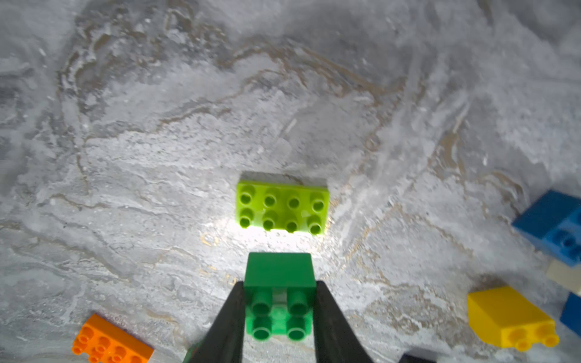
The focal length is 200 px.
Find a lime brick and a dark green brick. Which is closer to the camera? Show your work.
Lime brick: pixel (283, 206), depth ~ 13.8 cm
Dark green brick: pixel (280, 271), depth ~ 9.0 cm
Depths: 9.0 < 13.8
Closer: dark green brick
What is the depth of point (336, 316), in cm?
7.1
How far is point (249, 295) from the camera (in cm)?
8.5
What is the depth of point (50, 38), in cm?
12.7
